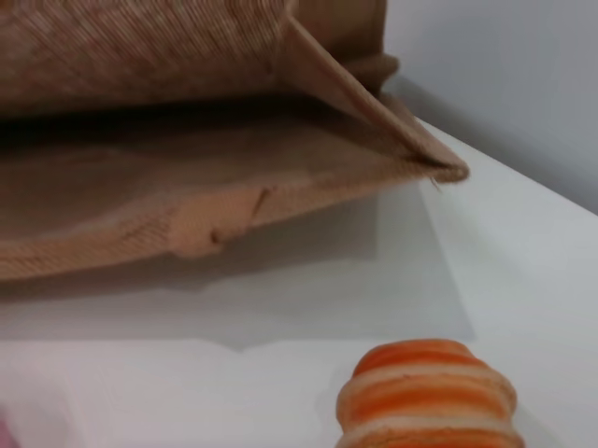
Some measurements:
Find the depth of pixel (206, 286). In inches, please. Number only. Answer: 11.4
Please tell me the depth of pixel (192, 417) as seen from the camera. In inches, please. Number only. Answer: 8.9
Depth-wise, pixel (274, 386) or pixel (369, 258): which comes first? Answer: pixel (274, 386)
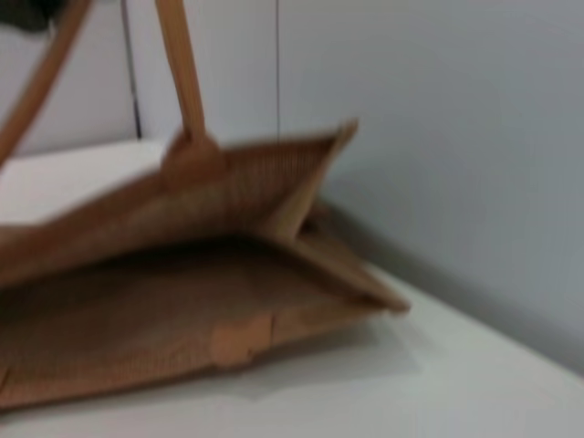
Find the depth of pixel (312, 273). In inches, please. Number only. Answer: 19.1
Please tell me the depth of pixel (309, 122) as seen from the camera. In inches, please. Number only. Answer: 24.0
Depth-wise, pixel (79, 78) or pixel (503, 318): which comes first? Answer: pixel (503, 318)
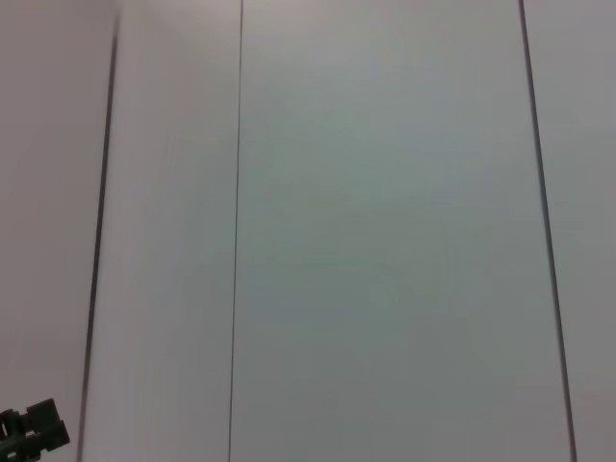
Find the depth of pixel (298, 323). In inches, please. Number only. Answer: 27.9
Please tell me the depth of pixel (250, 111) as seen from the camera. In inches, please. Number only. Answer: 33.0
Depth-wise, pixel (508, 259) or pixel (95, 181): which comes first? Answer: pixel (508, 259)
